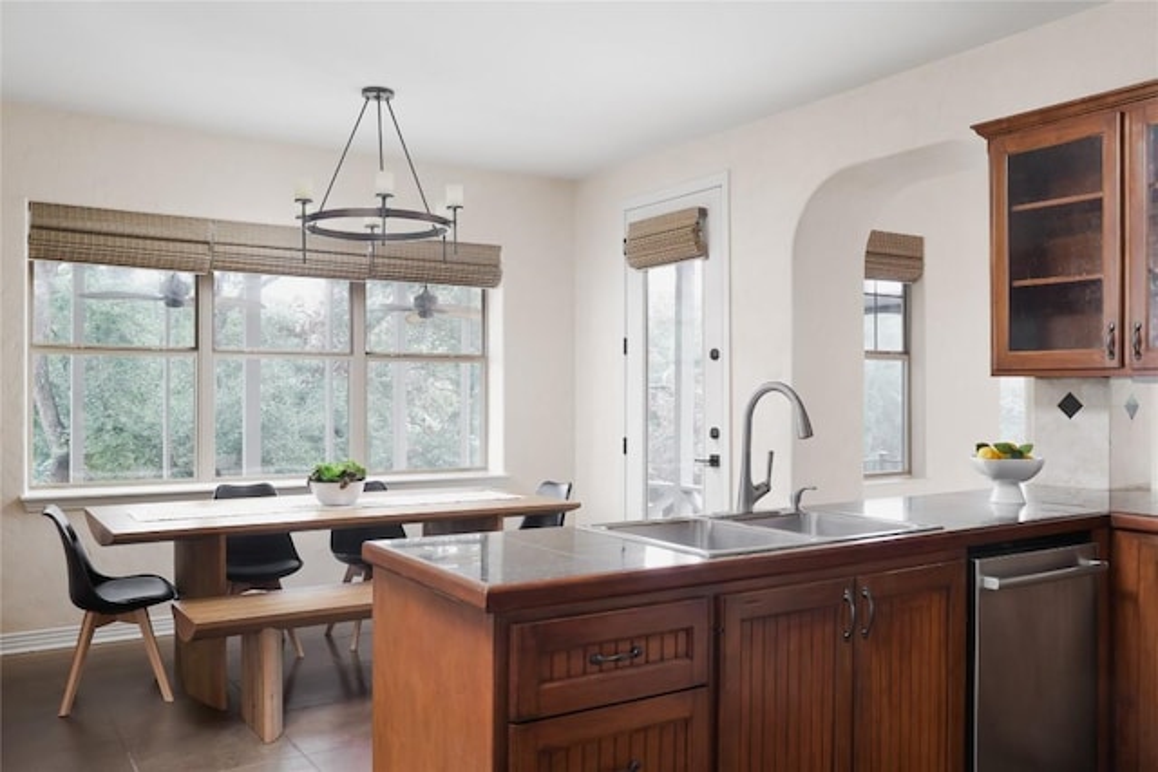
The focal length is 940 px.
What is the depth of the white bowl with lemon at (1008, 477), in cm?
309.6
